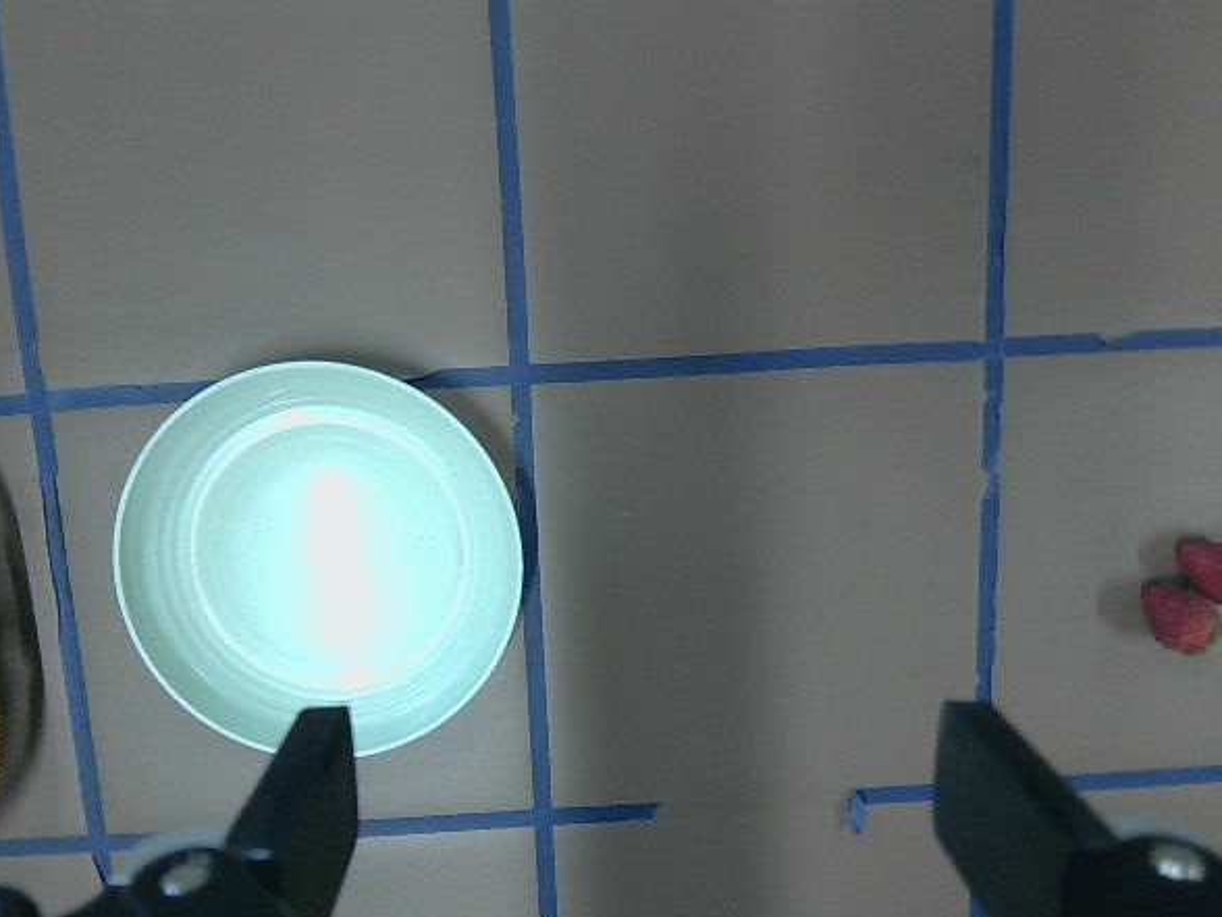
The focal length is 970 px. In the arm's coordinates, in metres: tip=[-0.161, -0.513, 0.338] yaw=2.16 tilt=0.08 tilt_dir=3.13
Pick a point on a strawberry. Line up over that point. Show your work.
Strawberry: at (1183, 614)
Spot straight below the gripper: (580, 481)
Error right in the picture ≈ 0.304 m
Error up in the picture ≈ -0.070 m
Picture right, in the arm's axes = (cos(yaw), sin(yaw)) = (cos(2.16), sin(2.16)) = (-0.556, 0.831)
Picture up, in the arm's axes = (-sin(yaw), cos(yaw)) = (-0.831, -0.556)
Move = error right · picture right + error up · picture up = 0.304 · (-0.556, 0.831) + (-0.070) · (-0.831, -0.556) = (-0.111, 0.292) m
New position = tip + move = (-0.161, -0.513) + (-0.111, 0.292) = (-0.272, -0.221) m
Distance to move = √((-0.111)² + 0.292²) = 0.312 m
Lined up before the move (within 0.02 m)? 0.312 ≥ 0.02, so no
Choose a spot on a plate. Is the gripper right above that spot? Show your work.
Plate: at (319, 535)
Spot straight below the gripper: (580, 481)
Error right in the picture ≈ -0.131 m
Error up in the picture ≈ -0.025 m
Picture right, in the arm's axes = (cos(yaw), sin(yaw)) = (cos(2.16), sin(2.16)) = (-0.556, 0.831)
Picture up, in the arm's axes = (-sin(yaw), cos(yaw)) = (-0.831, -0.556)
Move = error right · picture right + error up · picture up = -0.131 · (-0.556, 0.831) + (-0.025) · (-0.831, -0.556) = (0.094, -0.095) m
New position = tip + move = (-0.161, -0.513) + (0.094, -0.095) = (-0.067, -0.608) m
Distance to move = √(0.094² + (-0.095)²) = 0.134 m
Lined up (within 0.02 m)? 0.134 ≥ 0.02, so no
